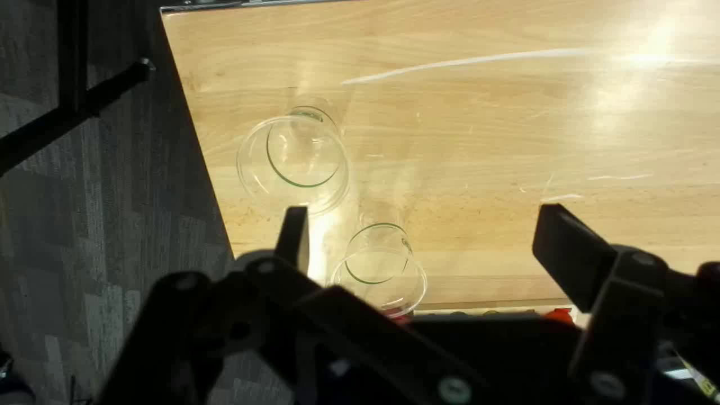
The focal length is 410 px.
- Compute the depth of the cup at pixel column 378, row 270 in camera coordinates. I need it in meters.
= 0.51
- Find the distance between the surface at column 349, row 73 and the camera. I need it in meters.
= 0.39
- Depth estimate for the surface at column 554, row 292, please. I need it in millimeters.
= 503
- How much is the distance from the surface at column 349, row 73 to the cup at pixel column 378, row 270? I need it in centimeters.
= 24
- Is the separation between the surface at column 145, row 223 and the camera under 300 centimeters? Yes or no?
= yes
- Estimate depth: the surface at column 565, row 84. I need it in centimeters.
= 37
